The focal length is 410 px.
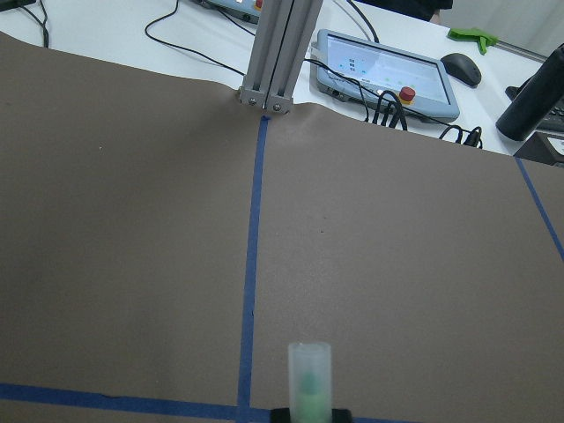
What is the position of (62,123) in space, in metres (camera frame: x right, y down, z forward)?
(-0.236, -0.096, 0.439)

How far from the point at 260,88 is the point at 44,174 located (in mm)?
265

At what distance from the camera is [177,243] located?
1.257ft

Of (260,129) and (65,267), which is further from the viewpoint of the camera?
(260,129)

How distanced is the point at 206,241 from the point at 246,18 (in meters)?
0.673

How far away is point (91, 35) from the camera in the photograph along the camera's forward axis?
728mm

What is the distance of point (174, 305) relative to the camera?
13.60 inches

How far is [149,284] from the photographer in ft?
1.154

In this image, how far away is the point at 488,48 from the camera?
115.8cm

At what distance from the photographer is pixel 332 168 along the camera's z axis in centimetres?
50.4

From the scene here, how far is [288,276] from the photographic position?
39.2cm

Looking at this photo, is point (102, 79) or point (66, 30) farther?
point (66, 30)

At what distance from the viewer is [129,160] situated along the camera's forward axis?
0.431m

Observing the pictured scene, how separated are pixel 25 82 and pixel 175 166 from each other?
0.205m

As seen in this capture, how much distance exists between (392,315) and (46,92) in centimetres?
44.7

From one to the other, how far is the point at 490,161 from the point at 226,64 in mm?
496

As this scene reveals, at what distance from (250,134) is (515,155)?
597 mm

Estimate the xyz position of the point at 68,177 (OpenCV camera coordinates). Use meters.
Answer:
(-0.208, -0.035, 0.399)

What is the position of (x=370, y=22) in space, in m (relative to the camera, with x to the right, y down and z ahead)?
(0.230, -0.497, 1.063)

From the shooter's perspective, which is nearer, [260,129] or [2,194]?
[2,194]

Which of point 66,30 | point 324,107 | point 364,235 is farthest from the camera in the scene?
point 66,30

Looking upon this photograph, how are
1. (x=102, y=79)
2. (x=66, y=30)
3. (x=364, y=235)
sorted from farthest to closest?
1. (x=66, y=30)
2. (x=102, y=79)
3. (x=364, y=235)

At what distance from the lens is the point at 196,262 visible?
0.376 metres
